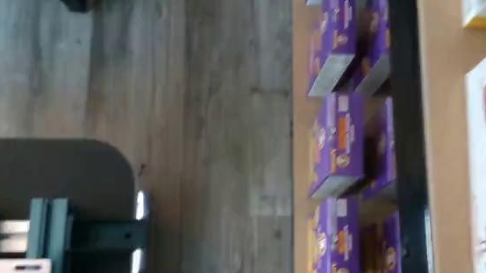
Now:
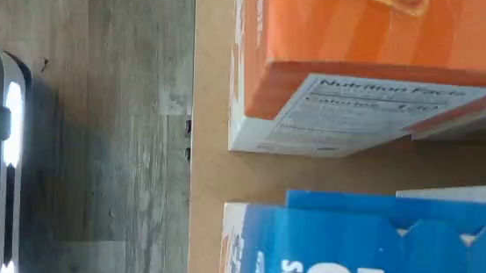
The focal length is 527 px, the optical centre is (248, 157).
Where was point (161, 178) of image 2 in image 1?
out of view
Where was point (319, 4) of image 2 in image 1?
out of view
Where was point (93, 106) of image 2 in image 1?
[186, 209]
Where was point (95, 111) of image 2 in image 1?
[188, 214]
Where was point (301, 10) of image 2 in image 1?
out of view
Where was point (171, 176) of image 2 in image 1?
out of view
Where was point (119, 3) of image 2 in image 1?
[211, 111]
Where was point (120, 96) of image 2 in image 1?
[212, 198]
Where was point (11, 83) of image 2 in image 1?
[139, 194]
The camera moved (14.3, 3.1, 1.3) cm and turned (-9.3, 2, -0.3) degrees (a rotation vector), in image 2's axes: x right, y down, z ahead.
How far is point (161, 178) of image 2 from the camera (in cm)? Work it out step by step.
In image 1: out of view, so can't triangulate
Depth ≈ 103.6 cm
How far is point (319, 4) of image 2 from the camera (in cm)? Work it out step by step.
In image 1: out of view, so can't triangulate
Depth ≈ 12.5 cm
